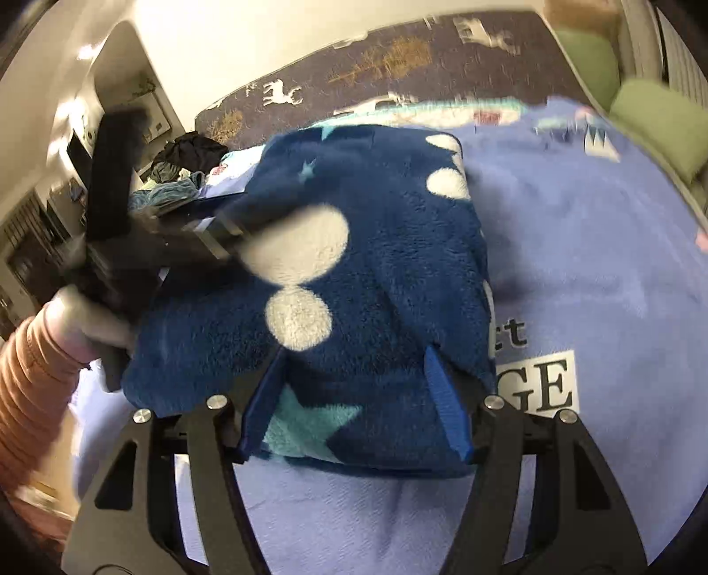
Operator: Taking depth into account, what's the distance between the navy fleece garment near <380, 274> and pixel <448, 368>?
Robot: About 5.4 cm
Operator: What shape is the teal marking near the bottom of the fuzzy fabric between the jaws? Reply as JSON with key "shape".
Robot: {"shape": "star"}
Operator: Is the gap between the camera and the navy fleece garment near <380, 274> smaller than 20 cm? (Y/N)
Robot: Y
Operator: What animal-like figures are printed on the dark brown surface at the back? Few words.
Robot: white horse-like figures
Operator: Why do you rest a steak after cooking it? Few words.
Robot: so it keeps more of its juices
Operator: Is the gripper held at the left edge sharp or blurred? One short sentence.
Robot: The black gripper at the left is blurred, probably from motion.
